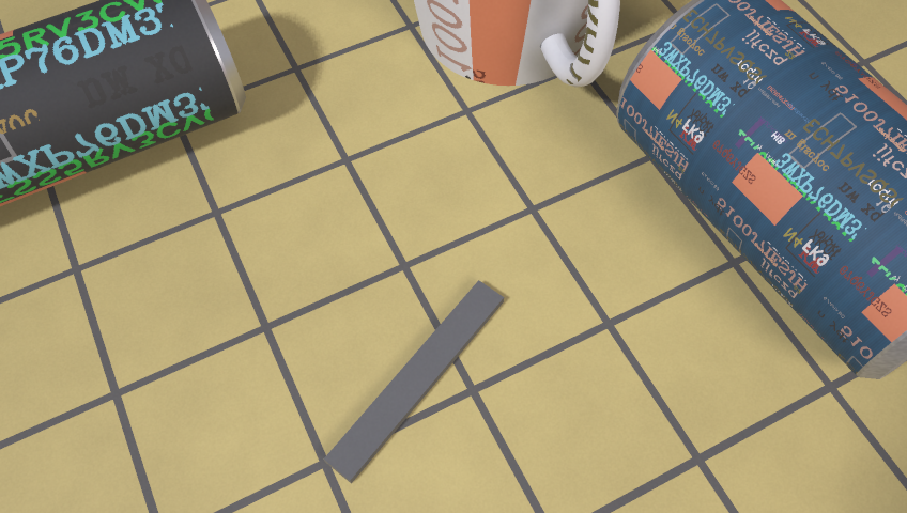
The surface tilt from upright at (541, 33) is 5 deg.
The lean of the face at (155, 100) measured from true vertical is 20 deg.
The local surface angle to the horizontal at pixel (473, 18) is 84 deg.
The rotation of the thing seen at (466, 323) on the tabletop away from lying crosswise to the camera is 52 deg.
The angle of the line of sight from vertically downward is 30 deg.
